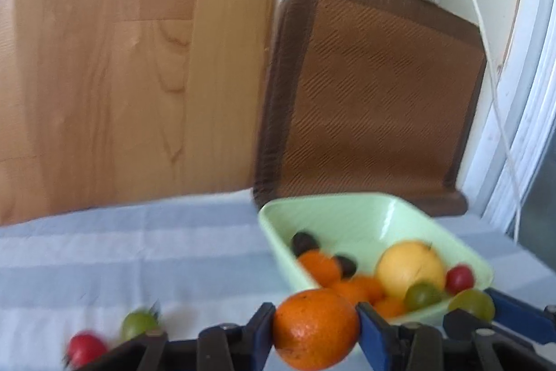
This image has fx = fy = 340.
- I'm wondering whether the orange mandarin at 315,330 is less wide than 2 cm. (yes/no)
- no
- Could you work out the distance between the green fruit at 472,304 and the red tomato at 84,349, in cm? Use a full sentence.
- The direct distance between the green fruit at 472,304 and the red tomato at 84,349 works out to 23.6 cm.
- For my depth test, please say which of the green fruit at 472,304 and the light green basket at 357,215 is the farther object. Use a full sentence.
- Out of the green fruit at 472,304 and the light green basket at 357,215, the one further from the camera is the light green basket.
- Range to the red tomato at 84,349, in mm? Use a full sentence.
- The camera is separated from the red tomato at 84,349 by 165 mm.
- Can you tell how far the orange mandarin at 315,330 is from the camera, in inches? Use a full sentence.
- The estimated depth of the orange mandarin at 315,330 from the camera is 5.1 in.
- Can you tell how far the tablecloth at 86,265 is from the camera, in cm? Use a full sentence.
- The distance from the camera to the tablecloth at 86,265 is 26.3 cm.
